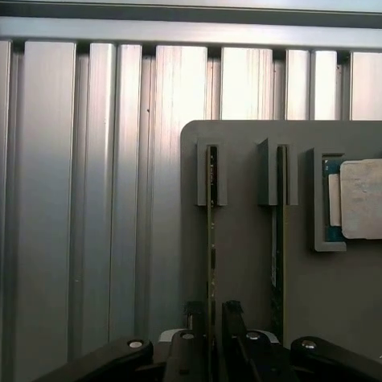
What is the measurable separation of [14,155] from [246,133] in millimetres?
140

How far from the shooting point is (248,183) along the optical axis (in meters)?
0.184

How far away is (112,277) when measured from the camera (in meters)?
0.189

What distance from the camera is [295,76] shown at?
194 mm

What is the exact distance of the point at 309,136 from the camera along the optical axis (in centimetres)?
18.5

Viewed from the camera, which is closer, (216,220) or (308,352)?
(308,352)

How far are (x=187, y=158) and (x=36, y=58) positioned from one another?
11.1cm

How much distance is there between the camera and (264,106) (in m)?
0.193

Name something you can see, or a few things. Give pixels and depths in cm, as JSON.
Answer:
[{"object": "grey plastic holder", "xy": [370, 319], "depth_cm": 18.2}]

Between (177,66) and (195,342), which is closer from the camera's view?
(195,342)

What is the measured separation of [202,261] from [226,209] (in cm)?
3.3

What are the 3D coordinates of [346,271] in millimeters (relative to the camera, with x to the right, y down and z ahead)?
(91, 47, 183)

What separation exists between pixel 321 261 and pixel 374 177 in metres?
0.055

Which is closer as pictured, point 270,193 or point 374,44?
point 270,193

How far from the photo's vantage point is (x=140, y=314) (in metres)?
0.189

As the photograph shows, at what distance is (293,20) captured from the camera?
0.197 meters

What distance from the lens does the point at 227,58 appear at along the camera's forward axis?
7.64 inches

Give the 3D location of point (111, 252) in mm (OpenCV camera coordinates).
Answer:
(-48, 37, 190)
